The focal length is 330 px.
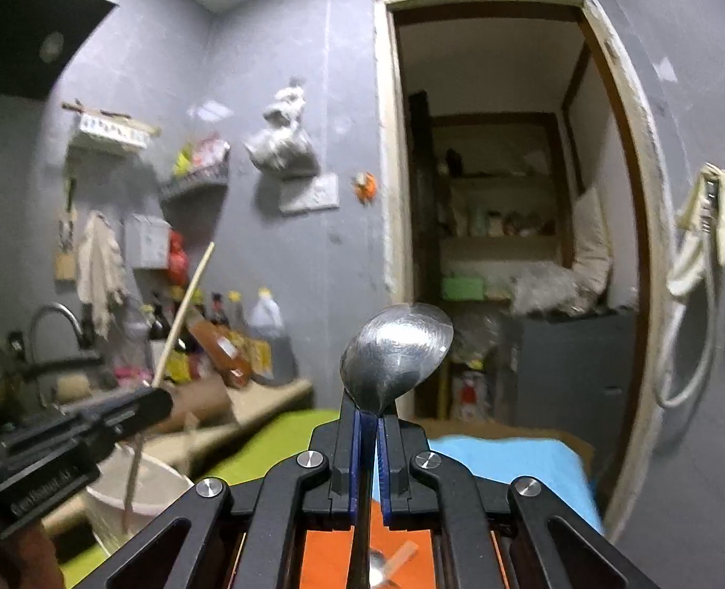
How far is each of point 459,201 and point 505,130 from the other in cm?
61.4

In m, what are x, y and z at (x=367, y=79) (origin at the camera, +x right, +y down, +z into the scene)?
(0.014, -0.611, 0.774)

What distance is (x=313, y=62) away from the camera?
822mm

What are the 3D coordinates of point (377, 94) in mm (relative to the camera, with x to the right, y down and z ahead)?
(41, -551, 769)

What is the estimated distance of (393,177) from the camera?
77.5 centimetres

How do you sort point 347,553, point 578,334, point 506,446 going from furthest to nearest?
point 578,334 > point 506,446 > point 347,553

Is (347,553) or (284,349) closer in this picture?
(347,553)

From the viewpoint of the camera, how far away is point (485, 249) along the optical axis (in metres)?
1.921

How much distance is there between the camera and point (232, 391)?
0.745 metres

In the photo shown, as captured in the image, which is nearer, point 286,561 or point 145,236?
point 286,561

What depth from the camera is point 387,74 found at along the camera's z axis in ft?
2.485

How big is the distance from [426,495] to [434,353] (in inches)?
2.04

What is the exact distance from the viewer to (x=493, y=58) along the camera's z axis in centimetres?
138.2

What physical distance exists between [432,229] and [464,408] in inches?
37.19

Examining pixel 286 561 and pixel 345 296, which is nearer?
pixel 286 561

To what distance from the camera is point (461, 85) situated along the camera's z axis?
1700 millimetres

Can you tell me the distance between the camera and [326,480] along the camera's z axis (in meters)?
0.075

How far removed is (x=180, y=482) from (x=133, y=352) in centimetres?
84.0

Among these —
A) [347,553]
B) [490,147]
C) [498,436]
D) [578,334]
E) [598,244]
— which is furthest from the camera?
[490,147]

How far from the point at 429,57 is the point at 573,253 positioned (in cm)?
140.9

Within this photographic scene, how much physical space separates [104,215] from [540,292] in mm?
1515

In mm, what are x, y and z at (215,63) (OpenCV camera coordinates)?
(-592, -951, 970)

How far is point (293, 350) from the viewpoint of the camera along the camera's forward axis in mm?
876
